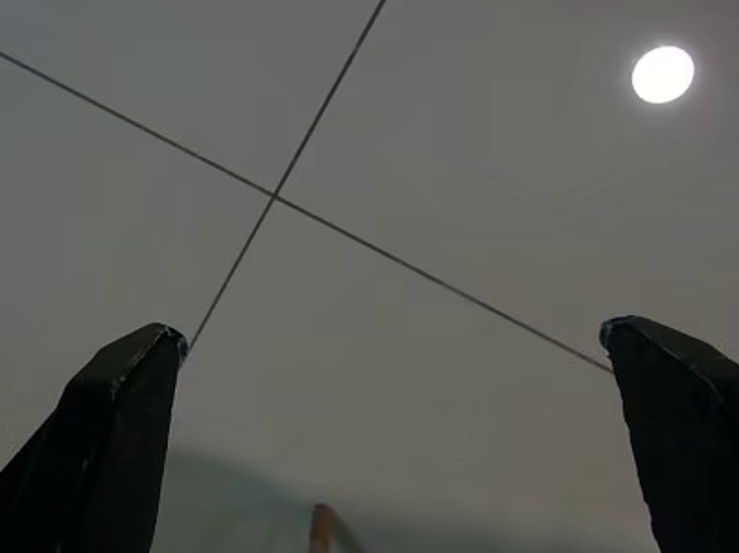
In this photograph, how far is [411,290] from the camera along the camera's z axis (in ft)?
2.439

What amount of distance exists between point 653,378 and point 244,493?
88.1cm

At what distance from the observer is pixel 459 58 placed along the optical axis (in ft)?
2.018

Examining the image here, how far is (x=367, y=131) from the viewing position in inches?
25.74

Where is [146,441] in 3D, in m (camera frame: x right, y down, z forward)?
(-0.027, 0.020, 0.089)

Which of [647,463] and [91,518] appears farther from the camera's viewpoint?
[647,463]

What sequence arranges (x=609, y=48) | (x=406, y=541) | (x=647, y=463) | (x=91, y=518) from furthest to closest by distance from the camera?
(x=406, y=541)
(x=609, y=48)
(x=647, y=463)
(x=91, y=518)

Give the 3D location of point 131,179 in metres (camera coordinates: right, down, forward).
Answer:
(-0.224, -0.091, 0.691)

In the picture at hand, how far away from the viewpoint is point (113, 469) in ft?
0.254

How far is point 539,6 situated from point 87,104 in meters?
0.395

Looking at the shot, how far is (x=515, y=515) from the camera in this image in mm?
917

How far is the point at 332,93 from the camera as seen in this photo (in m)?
0.637

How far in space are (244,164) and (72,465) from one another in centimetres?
62.1

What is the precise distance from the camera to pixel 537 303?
0.743 m

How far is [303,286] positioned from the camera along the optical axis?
74.8cm

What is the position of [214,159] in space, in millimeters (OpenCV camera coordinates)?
(-142, -107, 675)

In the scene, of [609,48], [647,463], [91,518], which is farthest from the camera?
[609,48]

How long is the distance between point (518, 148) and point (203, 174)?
0.933 feet

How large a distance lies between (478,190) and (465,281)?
0.099m

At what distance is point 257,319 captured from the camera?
775mm

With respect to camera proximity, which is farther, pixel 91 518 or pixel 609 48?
pixel 609 48

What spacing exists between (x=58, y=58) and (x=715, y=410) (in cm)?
65.7

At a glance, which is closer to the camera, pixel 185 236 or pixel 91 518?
pixel 91 518
